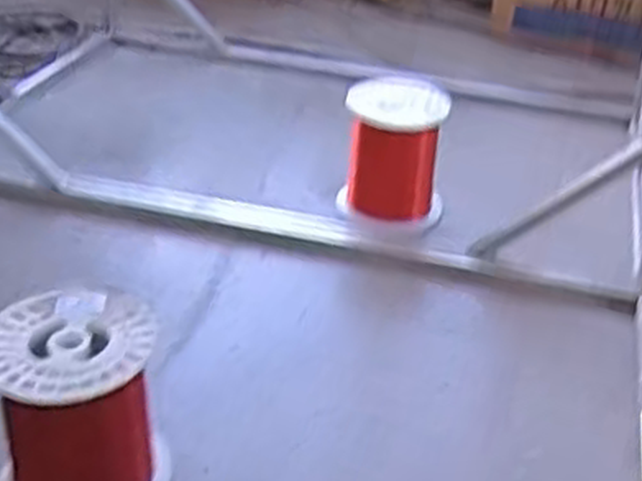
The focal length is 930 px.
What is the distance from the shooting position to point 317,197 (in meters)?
1.835

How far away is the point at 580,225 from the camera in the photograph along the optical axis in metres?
1.617

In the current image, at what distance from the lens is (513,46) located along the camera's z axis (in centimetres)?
274.6

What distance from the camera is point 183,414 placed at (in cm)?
130.9

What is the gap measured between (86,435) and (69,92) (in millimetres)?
1341

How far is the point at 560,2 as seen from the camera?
2617mm

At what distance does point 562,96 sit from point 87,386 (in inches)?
79.41

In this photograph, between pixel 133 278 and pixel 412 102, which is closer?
pixel 133 278

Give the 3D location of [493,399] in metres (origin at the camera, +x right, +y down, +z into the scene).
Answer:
(0.262, 0.242, 1.390)

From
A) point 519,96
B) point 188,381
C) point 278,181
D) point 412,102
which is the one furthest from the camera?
point 519,96

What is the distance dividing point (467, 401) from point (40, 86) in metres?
1.384

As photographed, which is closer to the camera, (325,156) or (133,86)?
(325,156)

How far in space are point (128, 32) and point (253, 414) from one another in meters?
1.481

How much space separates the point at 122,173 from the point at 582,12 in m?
1.435

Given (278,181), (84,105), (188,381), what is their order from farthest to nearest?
(84,105) > (278,181) > (188,381)

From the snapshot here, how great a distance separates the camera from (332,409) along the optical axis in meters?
1.362

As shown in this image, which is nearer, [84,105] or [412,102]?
[412,102]

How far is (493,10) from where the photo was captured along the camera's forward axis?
271.7 cm

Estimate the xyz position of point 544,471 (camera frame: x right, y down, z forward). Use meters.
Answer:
(0.308, 0.319, 1.257)

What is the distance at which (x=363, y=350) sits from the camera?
1472 millimetres

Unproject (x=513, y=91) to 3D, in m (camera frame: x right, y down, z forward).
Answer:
(0.576, -0.448, 2.737)

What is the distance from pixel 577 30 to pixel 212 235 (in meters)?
1.428

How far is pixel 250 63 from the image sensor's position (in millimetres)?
2550
